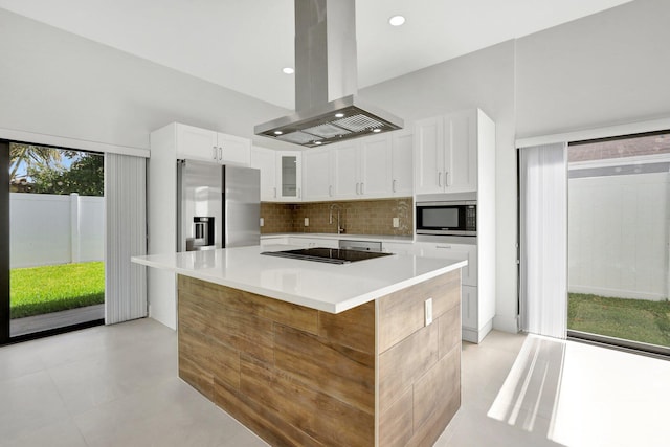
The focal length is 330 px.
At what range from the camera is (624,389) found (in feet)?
7.41

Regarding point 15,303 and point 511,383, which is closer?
point 511,383

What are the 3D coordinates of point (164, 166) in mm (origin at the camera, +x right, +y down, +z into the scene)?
(-1919, -638, 3678)

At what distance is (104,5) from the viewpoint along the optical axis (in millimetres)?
2883

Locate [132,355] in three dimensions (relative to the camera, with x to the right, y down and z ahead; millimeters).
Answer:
(-1783, 1161, 2869)

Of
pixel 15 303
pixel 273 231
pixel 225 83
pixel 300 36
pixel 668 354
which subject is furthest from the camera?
pixel 273 231

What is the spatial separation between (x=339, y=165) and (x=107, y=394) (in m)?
3.41

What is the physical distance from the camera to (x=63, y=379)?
245 centimetres

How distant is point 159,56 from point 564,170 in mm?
4495

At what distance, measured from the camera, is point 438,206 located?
11.1 ft

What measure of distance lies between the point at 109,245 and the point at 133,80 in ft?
6.22

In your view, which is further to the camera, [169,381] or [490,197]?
[490,197]

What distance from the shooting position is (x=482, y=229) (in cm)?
318

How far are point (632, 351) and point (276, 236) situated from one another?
13.5ft

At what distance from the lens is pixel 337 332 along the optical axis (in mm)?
1434

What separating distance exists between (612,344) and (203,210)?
14.1 feet

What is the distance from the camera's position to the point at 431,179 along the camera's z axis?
3.42 metres

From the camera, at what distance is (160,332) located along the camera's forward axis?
3441 millimetres

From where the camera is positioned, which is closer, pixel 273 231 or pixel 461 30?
pixel 461 30

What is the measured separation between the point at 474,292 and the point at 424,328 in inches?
68.3

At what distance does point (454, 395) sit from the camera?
1994 mm

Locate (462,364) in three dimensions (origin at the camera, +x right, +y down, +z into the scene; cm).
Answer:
(105, 117, 270)

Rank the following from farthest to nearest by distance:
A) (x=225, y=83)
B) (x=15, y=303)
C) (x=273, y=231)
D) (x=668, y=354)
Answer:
1. (x=273, y=231)
2. (x=225, y=83)
3. (x=15, y=303)
4. (x=668, y=354)
